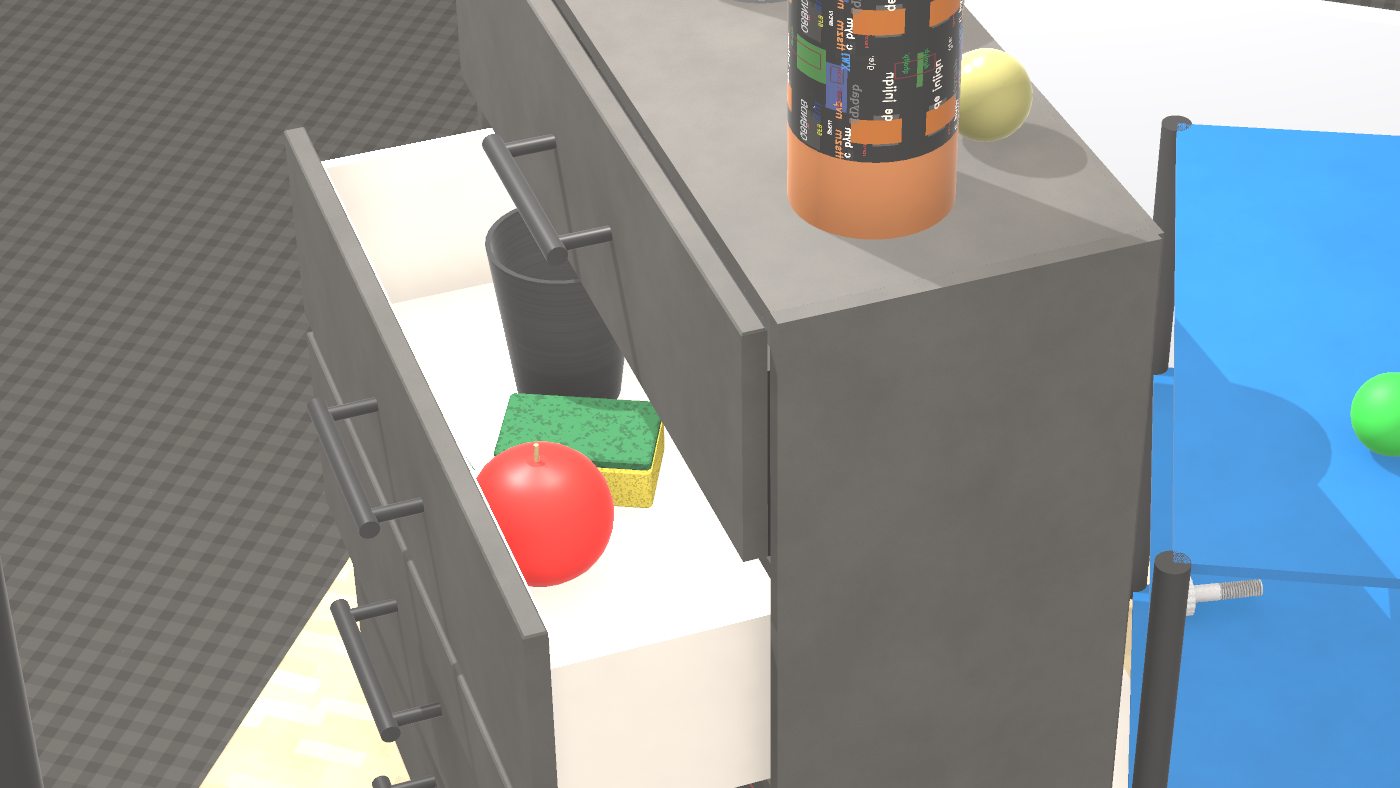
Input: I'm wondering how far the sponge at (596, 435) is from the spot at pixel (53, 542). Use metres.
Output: About 1.56 m.
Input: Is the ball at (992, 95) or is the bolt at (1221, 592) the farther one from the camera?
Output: The bolt.
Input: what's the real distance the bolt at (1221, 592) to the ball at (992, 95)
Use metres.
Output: About 0.45 m.
